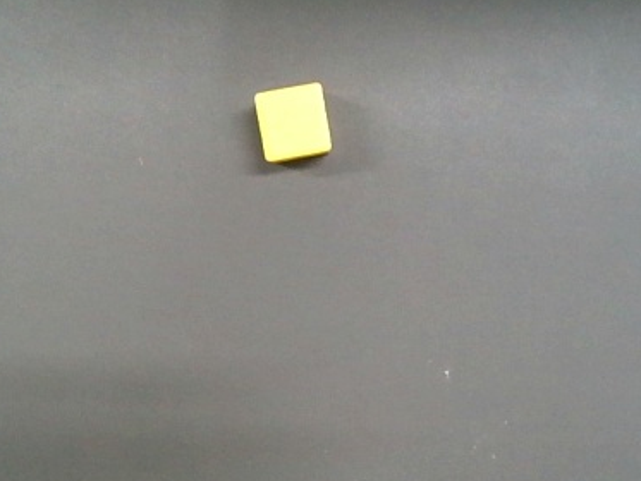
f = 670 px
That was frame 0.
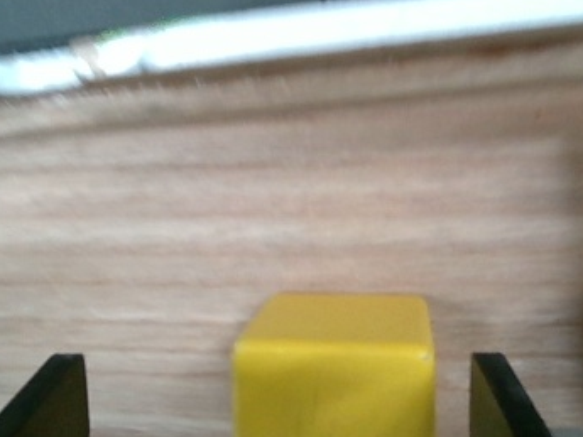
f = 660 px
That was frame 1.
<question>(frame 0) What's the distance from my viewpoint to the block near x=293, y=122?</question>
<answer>496 millimeters</answer>
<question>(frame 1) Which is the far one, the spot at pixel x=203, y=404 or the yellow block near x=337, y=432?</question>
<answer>the spot at pixel x=203, y=404</answer>
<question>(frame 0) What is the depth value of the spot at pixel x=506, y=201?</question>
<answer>548 millimeters</answer>
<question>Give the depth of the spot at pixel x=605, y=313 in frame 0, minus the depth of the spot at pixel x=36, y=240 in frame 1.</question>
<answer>338 millimeters</answer>
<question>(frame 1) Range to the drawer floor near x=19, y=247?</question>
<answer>217 millimeters</answer>
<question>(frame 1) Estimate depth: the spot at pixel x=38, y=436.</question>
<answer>133 millimeters</answer>
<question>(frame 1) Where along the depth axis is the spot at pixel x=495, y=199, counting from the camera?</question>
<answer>195 millimeters</answer>
